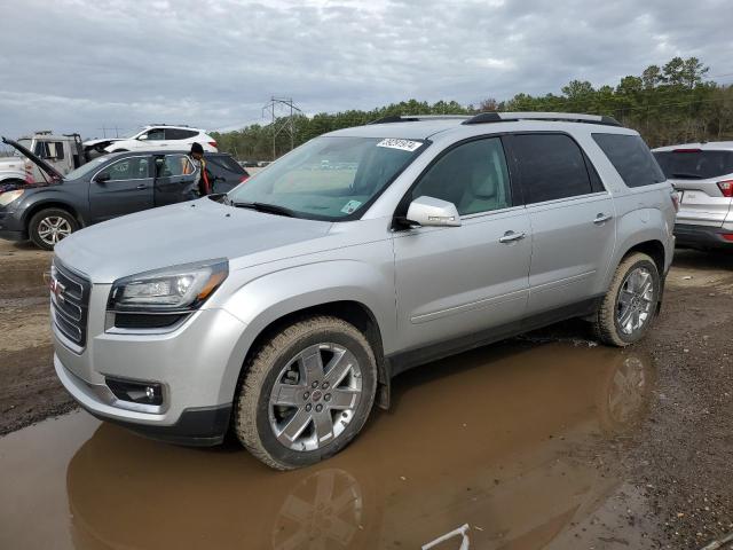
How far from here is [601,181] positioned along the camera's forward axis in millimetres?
4469

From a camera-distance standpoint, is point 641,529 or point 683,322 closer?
point 641,529

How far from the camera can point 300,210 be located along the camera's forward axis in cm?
345

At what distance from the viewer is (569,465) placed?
125 inches

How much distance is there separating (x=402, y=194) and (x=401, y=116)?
1.52 metres

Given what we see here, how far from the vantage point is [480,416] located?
3.74 meters

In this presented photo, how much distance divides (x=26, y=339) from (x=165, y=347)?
313cm

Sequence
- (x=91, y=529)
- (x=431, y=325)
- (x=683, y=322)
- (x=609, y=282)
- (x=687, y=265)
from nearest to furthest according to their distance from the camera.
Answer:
(x=91, y=529) < (x=431, y=325) < (x=609, y=282) < (x=683, y=322) < (x=687, y=265)

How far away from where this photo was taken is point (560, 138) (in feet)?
14.3

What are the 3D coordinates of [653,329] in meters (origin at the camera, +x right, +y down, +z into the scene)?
(2.66, 0.50, 5.45)

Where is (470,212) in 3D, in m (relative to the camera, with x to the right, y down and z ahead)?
(0.64, -0.39, 3.65)

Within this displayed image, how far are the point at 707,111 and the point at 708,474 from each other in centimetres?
4163

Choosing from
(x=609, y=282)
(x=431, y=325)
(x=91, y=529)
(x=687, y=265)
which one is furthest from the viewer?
(x=687, y=265)

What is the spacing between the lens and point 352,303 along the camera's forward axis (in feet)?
10.3

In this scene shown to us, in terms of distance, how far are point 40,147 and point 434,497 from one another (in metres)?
18.7

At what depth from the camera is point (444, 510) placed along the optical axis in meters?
2.77

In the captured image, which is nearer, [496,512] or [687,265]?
[496,512]

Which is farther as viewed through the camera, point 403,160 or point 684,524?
point 403,160

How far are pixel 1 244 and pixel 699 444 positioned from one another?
11.2m

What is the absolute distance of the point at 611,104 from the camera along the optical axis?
4100cm

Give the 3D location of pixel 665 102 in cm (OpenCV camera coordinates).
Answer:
(2028, -1167, 3978)

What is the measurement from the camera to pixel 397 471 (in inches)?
122

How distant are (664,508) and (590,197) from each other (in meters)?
2.29
